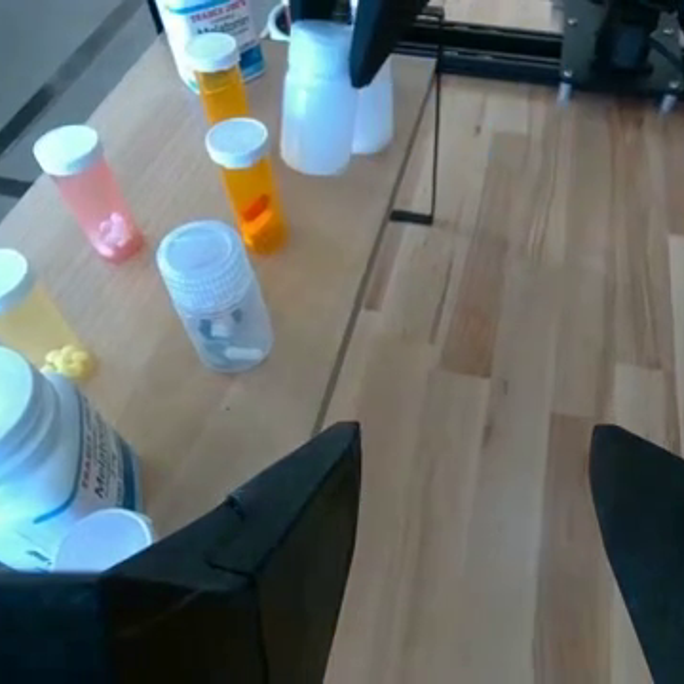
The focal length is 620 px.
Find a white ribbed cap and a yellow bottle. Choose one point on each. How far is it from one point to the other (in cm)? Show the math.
White ribbed cap: at (206, 268), depth: about 22.6 cm
Yellow bottle: at (209, 50), depth: about 31.4 cm
Gap in the image plane: about 12.8 cm
Depth gap = 31.4 - 22.6 = 8.8 cm
Straight-line distance = sqrt(gap in the image plane^2 + depth gap^2) = sqrt(12.8^2 + 8.8^2) = 15.5 cm
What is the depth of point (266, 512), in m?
0.071
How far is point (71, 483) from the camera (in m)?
0.177
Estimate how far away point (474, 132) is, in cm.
61.2
